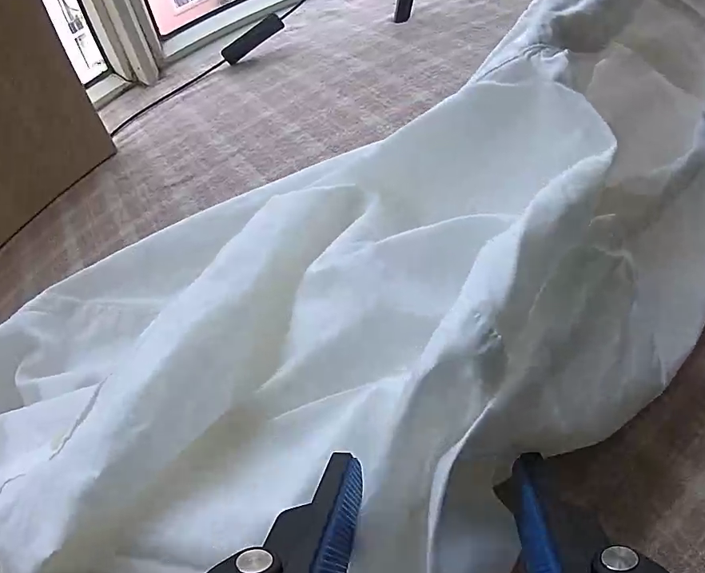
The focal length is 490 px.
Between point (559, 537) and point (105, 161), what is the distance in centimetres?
47.1

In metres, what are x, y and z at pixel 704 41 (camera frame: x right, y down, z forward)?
(0.144, -0.113, 0.153)

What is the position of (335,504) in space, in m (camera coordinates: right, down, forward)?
(-0.005, 0.044, 0.094)

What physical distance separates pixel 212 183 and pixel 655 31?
29.5 cm

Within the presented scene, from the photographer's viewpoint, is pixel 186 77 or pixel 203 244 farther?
pixel 186 77

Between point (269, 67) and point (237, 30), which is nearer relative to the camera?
point (269, 67)

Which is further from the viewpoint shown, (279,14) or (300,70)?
(279,14)

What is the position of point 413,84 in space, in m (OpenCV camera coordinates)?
(0.044, -0.165, 0.374)

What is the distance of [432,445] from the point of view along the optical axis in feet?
0.377

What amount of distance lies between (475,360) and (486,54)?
0.363 m

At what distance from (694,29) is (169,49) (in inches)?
21.40

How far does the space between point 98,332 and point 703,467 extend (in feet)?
0.998

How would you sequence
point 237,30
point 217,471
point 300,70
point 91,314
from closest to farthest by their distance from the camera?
point 217,471 < point 91,314 < point 300,70 < point 237,30

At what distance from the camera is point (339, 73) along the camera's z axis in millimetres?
409

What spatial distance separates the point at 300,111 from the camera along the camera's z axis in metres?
0.381

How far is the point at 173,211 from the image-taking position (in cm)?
33.7

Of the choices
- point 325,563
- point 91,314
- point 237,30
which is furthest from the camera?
point 237,30

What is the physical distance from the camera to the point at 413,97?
360 millimetres

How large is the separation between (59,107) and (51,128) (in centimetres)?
2.0

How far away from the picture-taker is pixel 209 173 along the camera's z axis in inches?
14.00

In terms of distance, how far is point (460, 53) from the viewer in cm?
39.5

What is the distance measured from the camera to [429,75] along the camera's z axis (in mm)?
378

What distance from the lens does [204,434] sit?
0.164 metres
